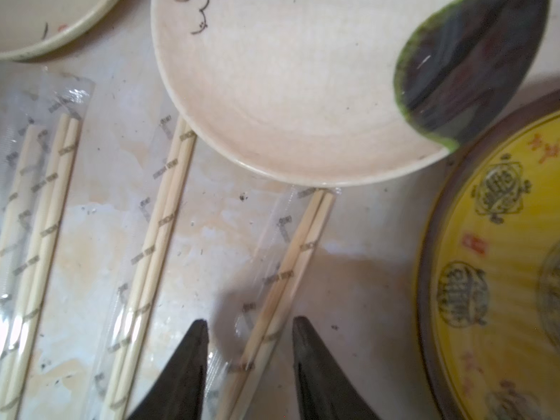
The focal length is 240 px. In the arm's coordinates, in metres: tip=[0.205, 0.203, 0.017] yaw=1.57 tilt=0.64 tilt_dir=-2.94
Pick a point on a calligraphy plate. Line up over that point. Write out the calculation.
Calligraphy plate: at (502, 278)
Spot straight below the gripper: (252, 329)
Offset right in the picture ≈ 0.096 m
Offset up in the picture ≈ 0.024 m
Picture right, in the arm's axes = (cos(yaw), sin(yaw)) = (cos(1.57), sin(1.57)) = (0.001, 1.000)
Picture up, in the arm's axes = (-sin(yaw), cos(yaw)) = (-1.000, 0.001)
Move = offset right × picture right + offset up × picture up = 0.096 × (0.001, 1.000) + 0.024 × (-1.000, 0.001) = (-0.024, 0.096) m
Goal = tip + move = (0.205, 0.203) + (-0.024, 0.096) = (0.181, 0.299) m
Distance to move = √((-0.024)² + 0.096²) = 0.099 m
Lined up already (within 0.02 m)? 0.099 ≥ 0.02, so no
